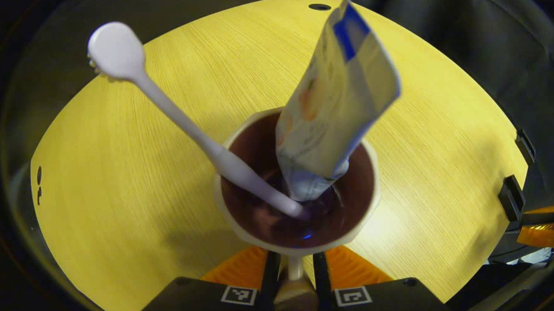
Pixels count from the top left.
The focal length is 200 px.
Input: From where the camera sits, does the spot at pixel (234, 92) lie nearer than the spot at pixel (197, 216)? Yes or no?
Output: no
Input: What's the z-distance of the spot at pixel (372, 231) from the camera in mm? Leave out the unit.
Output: 169
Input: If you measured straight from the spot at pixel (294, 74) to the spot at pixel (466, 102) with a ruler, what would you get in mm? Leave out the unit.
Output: 307
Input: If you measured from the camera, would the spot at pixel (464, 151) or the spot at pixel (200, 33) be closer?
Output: spot at pixel (464, 151)
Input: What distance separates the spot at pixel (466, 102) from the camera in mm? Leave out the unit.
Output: 215
